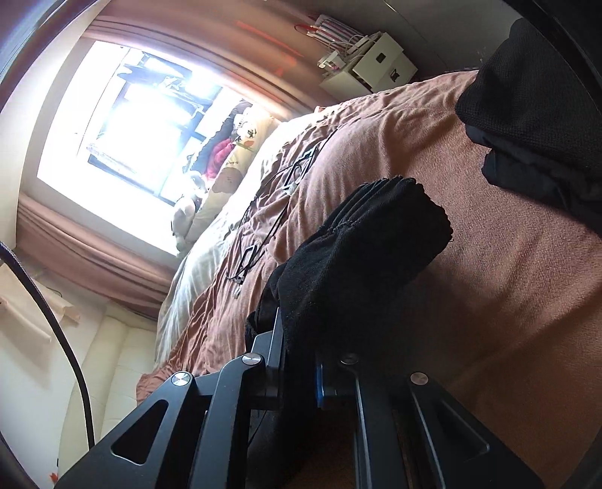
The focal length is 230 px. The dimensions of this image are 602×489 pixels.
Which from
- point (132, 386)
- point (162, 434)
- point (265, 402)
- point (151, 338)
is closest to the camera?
point (162, 434)

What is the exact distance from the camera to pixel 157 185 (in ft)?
6.549

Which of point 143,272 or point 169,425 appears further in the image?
point 143,272

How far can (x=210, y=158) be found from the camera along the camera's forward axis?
150.9 centimetres

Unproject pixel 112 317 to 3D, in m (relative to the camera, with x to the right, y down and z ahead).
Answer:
(-1.454, 0.483, 1.405)

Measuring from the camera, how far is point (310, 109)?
4.033ft

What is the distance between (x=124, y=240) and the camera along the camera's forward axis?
1.304 m

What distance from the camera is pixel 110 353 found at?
1132 mm

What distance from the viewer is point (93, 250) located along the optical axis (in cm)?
116.7

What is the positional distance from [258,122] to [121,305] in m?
1.692

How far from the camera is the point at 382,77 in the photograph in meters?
0.991

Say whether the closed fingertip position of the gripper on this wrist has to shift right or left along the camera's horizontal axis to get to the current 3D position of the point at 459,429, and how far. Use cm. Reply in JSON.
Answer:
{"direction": "right", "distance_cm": 4.3}

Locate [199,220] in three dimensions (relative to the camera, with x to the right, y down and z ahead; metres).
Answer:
(-0.659, -0.239, 1.499)

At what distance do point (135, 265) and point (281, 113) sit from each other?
1.350 m

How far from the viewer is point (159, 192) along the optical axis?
203.6 cm

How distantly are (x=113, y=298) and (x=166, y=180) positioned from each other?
1.222 metres

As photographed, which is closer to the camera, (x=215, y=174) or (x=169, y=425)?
(x=169, y=425)

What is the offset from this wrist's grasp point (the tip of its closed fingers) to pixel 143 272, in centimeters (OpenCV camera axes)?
(-103.0, 7.6, 122.8)

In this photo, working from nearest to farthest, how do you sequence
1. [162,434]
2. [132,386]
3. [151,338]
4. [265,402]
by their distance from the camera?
[162,434] < [265,402] < [132,386] < [151,338]

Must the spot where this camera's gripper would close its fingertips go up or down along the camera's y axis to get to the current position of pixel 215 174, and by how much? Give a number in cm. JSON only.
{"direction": "up", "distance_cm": 58.8}

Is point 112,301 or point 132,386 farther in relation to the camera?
point 112,301

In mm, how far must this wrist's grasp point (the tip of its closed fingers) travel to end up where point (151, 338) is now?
1812

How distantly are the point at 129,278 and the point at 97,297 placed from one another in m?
0.540

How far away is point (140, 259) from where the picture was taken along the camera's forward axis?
1380 mm

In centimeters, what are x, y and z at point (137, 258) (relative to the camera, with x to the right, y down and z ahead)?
(-109.7, 1.7, 137.3)

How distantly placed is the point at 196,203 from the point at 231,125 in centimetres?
60.6

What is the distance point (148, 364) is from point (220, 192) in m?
1.254
